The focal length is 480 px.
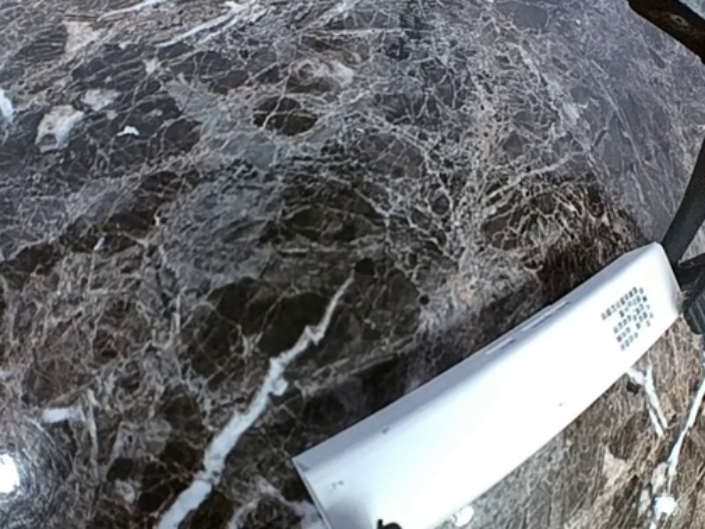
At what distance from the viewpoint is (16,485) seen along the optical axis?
0.298 ft

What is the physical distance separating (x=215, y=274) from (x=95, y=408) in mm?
48

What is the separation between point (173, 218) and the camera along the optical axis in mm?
124

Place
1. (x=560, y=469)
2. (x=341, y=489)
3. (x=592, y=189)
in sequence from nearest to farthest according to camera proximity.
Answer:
(x=341, y=489) < (x=560, y=469) < (x=592, y=189)

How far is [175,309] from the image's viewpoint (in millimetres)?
118

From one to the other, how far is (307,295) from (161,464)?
6.0cm

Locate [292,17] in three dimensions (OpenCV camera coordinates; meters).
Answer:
(-0.021, -0.090, 0.157)

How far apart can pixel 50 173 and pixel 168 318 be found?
5.5 centimetres

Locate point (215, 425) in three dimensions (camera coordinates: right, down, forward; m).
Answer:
(-0.035, 0.041, 0.114)

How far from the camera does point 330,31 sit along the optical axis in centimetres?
16.1

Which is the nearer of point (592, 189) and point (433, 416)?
point (433, 416)

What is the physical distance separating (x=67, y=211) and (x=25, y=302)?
1.07 inches

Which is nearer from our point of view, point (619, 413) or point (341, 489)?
point (341, 489)

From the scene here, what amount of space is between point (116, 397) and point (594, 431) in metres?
0.16

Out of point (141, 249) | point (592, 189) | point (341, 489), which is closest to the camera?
point (341, 489)

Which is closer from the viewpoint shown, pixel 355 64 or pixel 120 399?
pixel 120 399

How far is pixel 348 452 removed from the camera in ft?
0.33

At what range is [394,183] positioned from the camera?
15.1 centimetres

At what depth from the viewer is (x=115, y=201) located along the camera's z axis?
12.0 centimetres

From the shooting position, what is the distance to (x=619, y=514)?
15.0 cm

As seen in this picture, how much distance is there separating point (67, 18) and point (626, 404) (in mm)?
249

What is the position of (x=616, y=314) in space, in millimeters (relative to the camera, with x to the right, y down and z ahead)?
(84, 15, 137)

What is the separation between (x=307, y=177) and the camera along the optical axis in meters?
0.14
